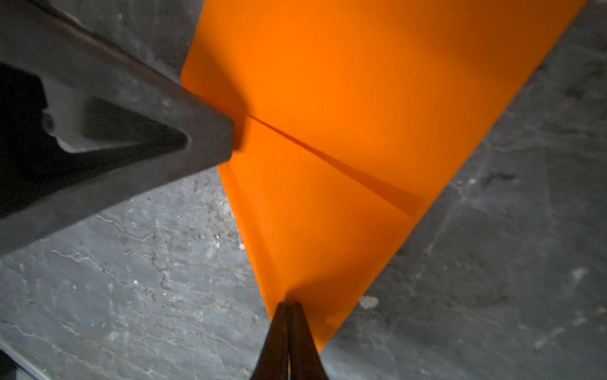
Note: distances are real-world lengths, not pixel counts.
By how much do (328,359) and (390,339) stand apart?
0.03m

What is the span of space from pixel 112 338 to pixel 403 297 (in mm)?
174

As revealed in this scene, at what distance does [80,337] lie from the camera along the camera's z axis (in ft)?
0.47

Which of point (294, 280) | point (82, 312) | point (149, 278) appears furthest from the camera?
point (82, 312)

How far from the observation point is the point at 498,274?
0.07 metres

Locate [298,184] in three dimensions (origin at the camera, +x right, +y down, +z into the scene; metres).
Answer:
(0.003, -0.002, 0.079)

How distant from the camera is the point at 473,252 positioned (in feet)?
0.24

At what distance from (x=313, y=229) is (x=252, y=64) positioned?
0.06 m

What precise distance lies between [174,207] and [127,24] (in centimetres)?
7.2

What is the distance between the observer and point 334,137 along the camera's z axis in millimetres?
73

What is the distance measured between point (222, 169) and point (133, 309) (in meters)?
0.10

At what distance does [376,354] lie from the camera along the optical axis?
9.1cm

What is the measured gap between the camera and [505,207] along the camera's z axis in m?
0.07

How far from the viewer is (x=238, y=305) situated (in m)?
0.10

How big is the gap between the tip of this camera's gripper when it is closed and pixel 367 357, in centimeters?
3.9

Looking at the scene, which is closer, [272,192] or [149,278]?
[272,192]

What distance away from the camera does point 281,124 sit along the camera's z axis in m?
0.08

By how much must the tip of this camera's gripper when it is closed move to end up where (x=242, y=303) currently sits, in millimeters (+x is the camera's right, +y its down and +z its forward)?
(-22, 1, 9)

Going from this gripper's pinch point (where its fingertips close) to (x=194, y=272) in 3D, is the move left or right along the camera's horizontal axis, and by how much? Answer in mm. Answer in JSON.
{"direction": "left", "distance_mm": 47}

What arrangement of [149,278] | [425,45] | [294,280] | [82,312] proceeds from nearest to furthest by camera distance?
1. [425,45]
2. [294,280]
3. [149,278]
4. [82,312]

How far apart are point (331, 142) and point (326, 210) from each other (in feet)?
0.08

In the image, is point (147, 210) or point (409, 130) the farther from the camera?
point (147, 210)

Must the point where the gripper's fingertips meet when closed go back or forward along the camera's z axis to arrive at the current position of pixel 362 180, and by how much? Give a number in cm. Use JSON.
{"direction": "back", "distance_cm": 2.1}

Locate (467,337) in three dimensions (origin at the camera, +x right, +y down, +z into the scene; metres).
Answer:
(0.067, 0.052, 0.080)

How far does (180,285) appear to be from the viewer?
0.11m

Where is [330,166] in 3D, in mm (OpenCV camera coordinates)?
(14, -8, 75)

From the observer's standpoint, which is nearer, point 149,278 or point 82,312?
point 149,278
